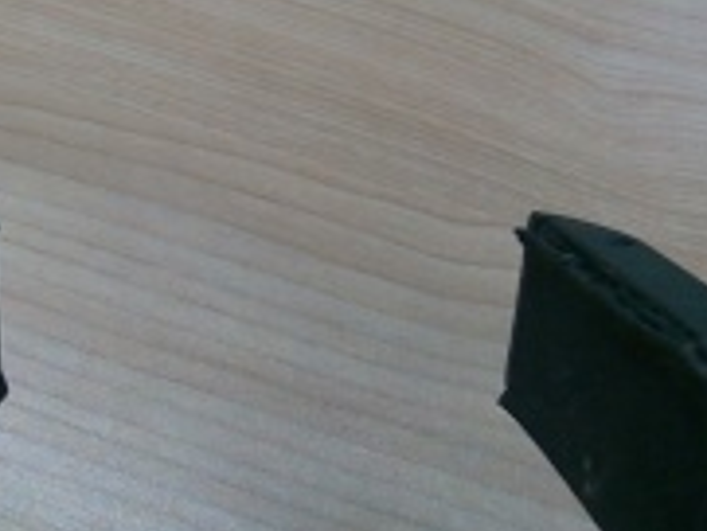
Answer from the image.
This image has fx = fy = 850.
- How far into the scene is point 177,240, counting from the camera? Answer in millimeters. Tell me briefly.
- Somewhere near 171mm.
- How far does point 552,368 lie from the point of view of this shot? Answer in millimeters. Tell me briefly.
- 99mm, roughly.
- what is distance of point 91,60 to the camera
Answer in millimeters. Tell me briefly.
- Roughly 193mm from the viewpoint.
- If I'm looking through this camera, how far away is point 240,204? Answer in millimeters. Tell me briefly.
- Estimated at 178mm.
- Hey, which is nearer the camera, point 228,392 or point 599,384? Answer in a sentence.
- Point 599,384 sits closer.
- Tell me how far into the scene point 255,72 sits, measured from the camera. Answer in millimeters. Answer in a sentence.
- Its depth is about 199mm.
